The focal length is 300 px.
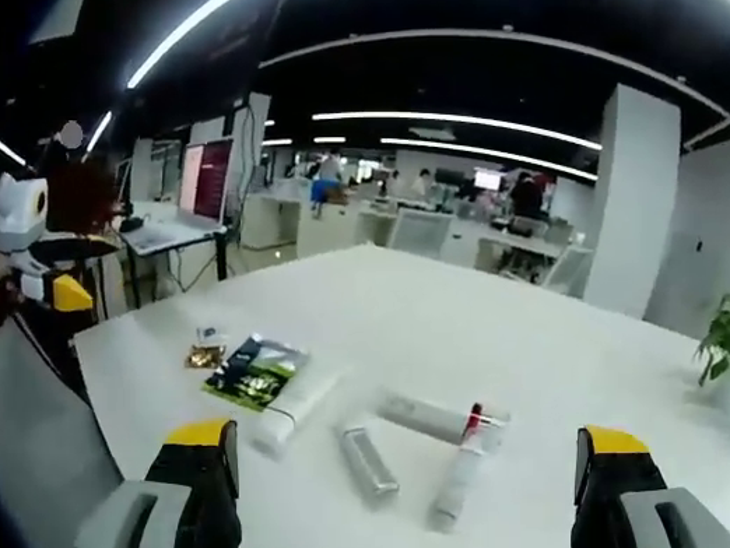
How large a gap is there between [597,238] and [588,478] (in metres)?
2.86

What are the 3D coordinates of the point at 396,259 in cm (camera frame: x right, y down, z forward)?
(12.1, -5.7, 114.3)

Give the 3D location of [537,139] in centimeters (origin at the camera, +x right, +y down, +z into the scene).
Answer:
(285.4, -238.6, 408.4)

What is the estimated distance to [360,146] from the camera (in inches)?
203.40

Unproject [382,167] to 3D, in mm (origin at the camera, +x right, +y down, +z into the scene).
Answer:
(277, -1916, 5081)

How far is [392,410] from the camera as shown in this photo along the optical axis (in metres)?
0.34

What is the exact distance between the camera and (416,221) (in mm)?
1955

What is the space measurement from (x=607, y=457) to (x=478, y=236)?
8.050 ft

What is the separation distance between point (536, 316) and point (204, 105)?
41.51 inches

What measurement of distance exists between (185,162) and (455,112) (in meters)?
4.51

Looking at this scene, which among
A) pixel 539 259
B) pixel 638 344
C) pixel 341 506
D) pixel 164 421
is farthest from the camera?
pixel 539 259

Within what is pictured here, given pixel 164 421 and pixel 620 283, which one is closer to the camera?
pixel 164 421

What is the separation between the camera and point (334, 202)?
10.362 feet

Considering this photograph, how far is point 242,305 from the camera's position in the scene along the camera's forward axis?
61.5 centimetres

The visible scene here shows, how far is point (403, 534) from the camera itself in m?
0.19

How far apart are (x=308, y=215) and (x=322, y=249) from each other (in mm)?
417

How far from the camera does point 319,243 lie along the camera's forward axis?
123.81 inches

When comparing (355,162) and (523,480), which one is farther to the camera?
(355,162)

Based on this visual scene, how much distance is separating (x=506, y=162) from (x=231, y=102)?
16.628ft

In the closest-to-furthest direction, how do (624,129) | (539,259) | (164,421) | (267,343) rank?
(164,421) → (267,343) → (624,129) → (539,259)

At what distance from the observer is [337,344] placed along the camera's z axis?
508 millimetres

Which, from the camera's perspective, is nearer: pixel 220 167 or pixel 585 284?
pixel 220 167

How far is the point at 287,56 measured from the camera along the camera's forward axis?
3064 mm
